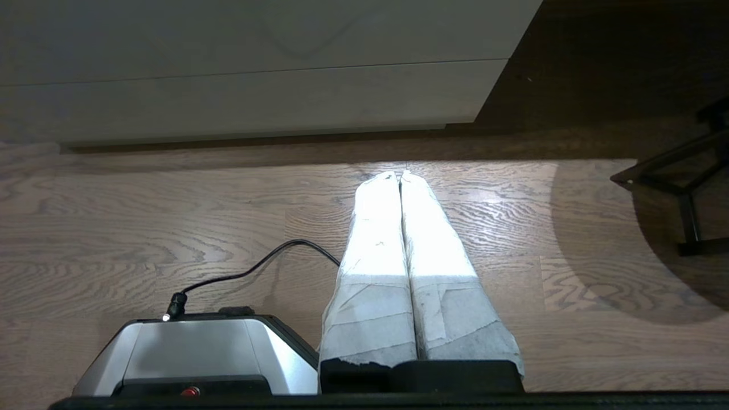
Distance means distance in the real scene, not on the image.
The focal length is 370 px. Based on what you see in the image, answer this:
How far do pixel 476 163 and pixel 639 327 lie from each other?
0.525 meters

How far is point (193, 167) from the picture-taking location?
0.961 m

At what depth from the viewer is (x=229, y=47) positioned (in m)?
0.540

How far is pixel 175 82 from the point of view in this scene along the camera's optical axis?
0.634 metres

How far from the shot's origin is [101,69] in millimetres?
588

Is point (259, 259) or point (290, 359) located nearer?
point (290, 359)

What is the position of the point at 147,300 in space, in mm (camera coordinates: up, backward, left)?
(-236, -897, 541)

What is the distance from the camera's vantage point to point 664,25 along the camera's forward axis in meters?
0.959

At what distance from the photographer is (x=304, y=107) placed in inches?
29.39

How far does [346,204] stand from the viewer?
0.915m

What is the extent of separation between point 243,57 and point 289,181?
40.7 cm

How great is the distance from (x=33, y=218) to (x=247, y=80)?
79.2 cm

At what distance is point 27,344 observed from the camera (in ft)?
2.936

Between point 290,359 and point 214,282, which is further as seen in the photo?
point 214,282

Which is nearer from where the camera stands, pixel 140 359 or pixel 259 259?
pixel 140 359

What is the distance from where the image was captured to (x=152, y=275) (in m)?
0.909

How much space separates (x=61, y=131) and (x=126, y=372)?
586 millimetres

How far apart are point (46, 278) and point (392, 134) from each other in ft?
3.148

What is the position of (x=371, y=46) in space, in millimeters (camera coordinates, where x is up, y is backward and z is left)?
(238, -548, -8)

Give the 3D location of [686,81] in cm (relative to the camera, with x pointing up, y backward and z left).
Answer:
(31.5, -92.5, -82.1)

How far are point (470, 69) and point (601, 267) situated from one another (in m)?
0.582
